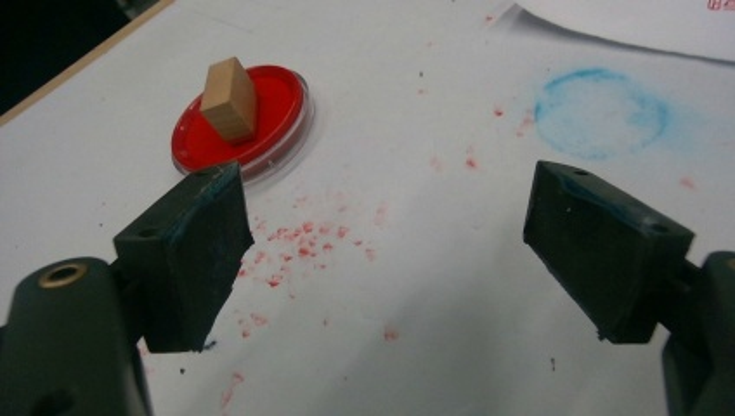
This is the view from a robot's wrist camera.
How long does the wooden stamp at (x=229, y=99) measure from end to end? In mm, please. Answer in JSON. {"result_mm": 40}
